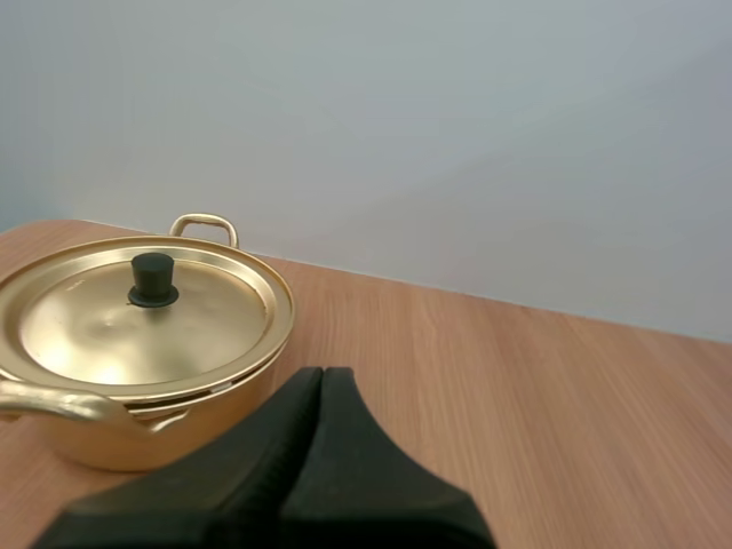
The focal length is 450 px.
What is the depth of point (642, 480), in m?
0.312
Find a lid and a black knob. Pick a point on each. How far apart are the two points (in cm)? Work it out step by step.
Lid: at (138, 326), depth ≈ 23.9 cm
Black knob: at (152, 278), depth ≈ 24.7 cm
Difference in the image plane ≈ 2.6 cm
Depth difference = 24.7 - 23.9 = 0.8 cm
Distance = √(difference in the image plane² + depth difference²) = √(2.6² + 0.8²) = 2.7 cm
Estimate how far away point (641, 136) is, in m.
0.423
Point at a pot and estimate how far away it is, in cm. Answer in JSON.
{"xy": [127, 400], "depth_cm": 19.6}
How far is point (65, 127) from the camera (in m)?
0.440
